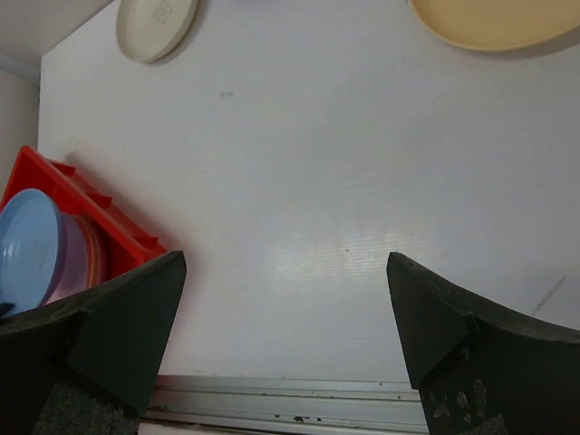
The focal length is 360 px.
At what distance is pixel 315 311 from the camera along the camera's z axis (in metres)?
0.401

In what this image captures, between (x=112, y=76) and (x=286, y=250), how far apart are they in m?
0.513

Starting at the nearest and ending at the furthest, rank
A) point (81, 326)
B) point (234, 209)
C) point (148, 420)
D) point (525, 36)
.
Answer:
point (81, 326) → point (525, 36) → point (234, 209) → point (148, 420)

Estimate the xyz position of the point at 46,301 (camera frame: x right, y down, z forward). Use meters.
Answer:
(-0.365, 0.125, 0.510)

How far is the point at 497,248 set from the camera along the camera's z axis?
1.046 ft

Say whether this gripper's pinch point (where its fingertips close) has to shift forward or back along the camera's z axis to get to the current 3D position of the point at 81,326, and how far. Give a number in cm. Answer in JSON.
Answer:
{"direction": "back", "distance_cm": 7.1}

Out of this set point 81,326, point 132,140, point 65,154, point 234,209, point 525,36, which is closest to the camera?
point 81,326

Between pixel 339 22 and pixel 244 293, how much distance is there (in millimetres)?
356

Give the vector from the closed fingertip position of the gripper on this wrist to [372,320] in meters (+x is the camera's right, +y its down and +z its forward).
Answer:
(0.082, 0.090, 0.219)

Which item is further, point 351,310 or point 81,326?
point 351,310

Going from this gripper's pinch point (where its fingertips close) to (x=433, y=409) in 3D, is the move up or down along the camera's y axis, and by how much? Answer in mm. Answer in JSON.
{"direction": "down", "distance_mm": 35}

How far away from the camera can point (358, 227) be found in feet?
1.270

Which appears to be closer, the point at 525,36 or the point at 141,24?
the point at 525,36

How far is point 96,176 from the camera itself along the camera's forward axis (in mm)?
651

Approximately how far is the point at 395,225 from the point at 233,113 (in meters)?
0.278

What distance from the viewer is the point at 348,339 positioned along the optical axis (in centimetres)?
37.8

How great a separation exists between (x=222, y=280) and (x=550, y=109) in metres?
0.405

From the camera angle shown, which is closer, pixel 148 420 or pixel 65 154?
pixel 148 420

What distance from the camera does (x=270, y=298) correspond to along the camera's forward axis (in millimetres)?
432

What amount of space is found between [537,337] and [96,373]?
0.095m

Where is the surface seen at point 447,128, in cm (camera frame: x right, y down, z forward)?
(14.9, -8.7, 35.3)

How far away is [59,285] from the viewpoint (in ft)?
1.691

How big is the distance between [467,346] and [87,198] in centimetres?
57.7

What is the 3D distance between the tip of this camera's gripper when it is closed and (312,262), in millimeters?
264

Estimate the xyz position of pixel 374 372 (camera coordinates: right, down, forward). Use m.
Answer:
(0.078, 0.160, 0.361)

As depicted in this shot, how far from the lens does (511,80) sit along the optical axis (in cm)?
32.9

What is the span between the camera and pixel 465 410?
0.261 ft
